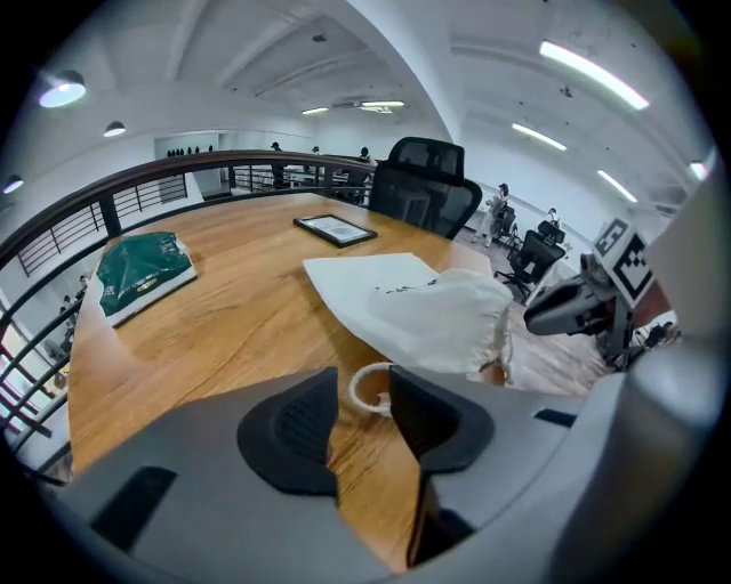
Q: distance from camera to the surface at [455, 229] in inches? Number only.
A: 26.3
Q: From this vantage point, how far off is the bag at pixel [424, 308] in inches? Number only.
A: 6.9
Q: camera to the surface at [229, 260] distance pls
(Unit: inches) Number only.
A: 10.6
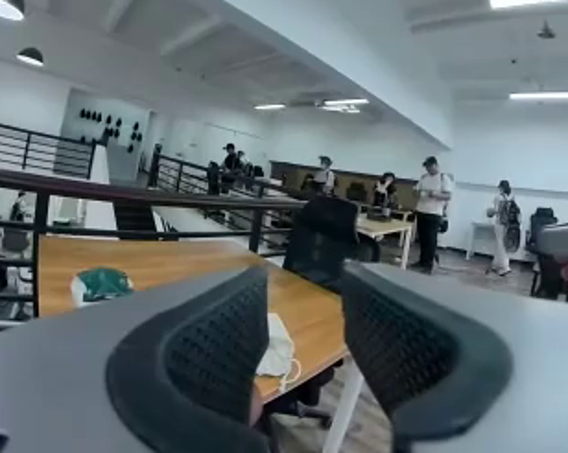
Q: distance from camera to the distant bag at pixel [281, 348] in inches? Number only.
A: 27.8
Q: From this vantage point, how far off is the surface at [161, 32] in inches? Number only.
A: 173.4
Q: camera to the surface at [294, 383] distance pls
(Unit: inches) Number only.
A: 26.9
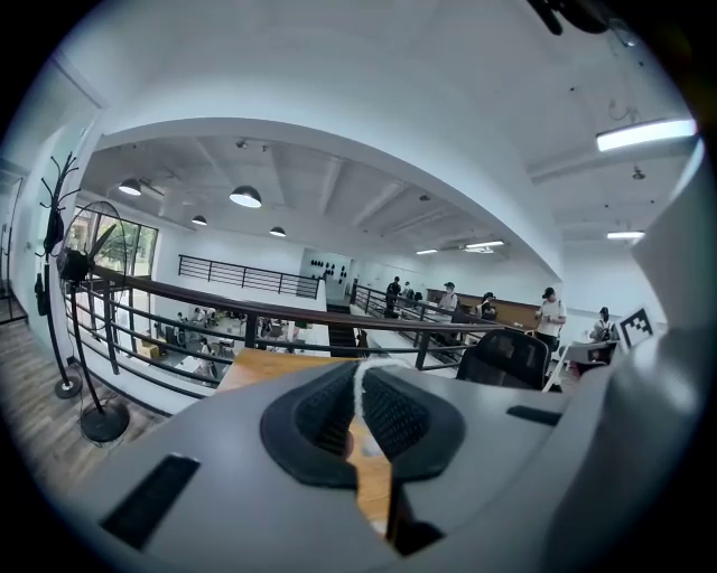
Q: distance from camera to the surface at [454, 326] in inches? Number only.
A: 54.0
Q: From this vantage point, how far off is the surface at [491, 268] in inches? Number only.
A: 178.3
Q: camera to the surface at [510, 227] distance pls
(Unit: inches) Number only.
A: 61.1
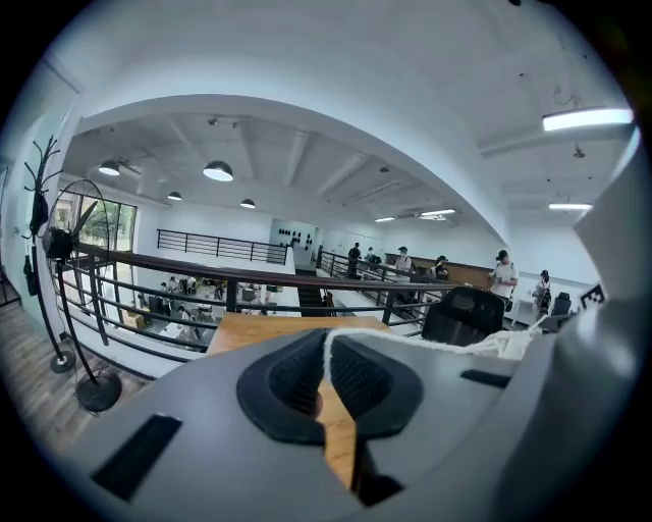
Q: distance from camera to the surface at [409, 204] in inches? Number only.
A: 205.5
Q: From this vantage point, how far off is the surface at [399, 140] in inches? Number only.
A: 43.6
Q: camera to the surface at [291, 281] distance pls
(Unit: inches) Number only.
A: 38.6
